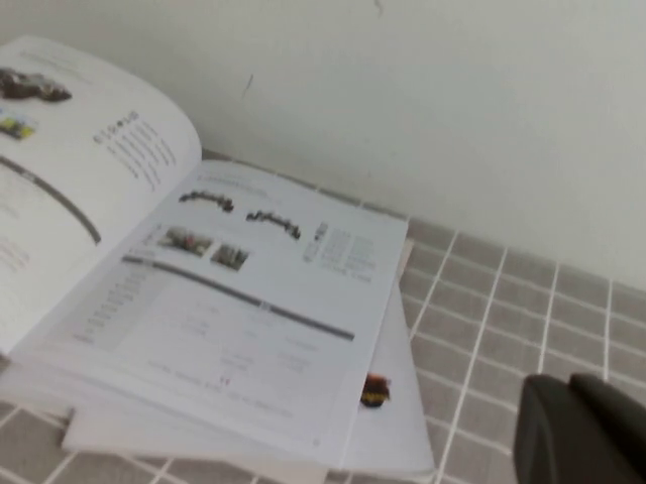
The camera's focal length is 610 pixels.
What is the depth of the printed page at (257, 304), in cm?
44.7
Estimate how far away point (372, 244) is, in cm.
52.8
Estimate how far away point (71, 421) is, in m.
0.357
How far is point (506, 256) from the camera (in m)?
0.564
